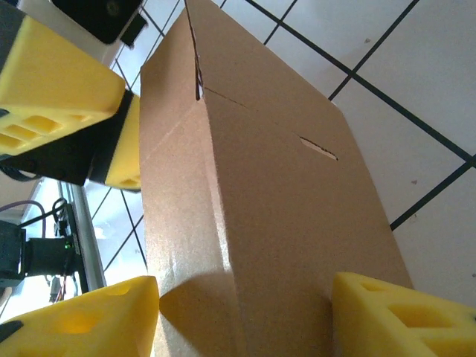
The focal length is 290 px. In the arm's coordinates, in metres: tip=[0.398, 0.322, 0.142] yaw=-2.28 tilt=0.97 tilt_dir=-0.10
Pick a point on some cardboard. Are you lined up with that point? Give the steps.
Cardboard: pixel (255, 213)
Where the gripper would land, going straight down: (244, 290)
Offset right in the image: about 0.012 m
Offset up in the image: about 0.022 m
Image right, in the arm's axes = (cos(yaw), sin(yaw)) = (cos(-2.28), sin(-2.28)) = (-0.651, -0.759)
Image up, in the arm's axes = (-sin(yaw), cos(yaw)) = (0.759, -0.651)
Move = offset right * image right + offset up * image up = 0.012 * (-0.651, -0.759) + 0.022 * (0.759, -0.651) = (0.009, -0.023) m
New position = tip + move = (0.398, 0.322) + (0.009, -0.023) = (0.407, 0.299) m
Length of the move = sqrt(0.009^2 + (-0.023)^2) = 0.025 m
Lined up (within 0.02 m)? 0.025 >= 0.02, so no
